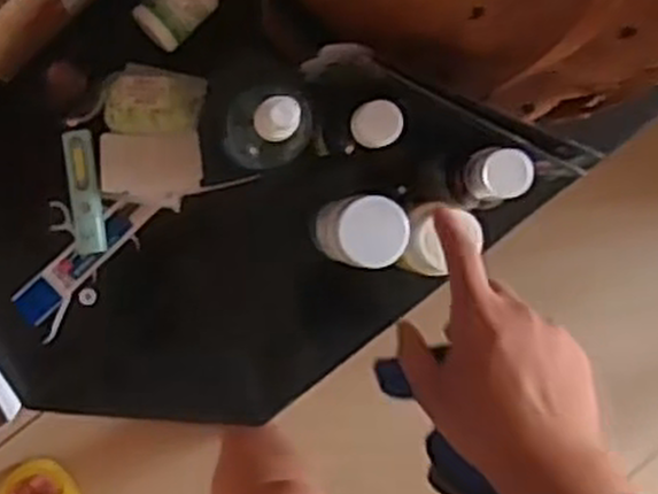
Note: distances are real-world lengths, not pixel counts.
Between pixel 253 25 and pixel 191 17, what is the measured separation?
1.97 inches

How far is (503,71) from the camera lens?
598 mm

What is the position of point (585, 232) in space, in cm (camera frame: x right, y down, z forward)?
(30.4, -1.8, 116.7)

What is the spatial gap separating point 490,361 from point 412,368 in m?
0.048

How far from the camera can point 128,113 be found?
0.640 meters

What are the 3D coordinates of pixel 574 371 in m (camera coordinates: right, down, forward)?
(0.121, 0.063, 0.484)

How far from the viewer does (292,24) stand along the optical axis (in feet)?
2.054

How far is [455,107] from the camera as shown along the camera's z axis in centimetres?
60.3

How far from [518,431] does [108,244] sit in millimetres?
335

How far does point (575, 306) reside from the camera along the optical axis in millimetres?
1198

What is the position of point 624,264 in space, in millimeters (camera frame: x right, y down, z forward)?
(365, 23, 1221)

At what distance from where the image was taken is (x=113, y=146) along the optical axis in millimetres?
645

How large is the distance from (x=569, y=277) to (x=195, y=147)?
66.2 centimetres

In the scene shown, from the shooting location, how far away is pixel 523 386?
46.8 centimetres

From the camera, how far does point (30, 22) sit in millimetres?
575

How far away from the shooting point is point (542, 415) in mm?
463
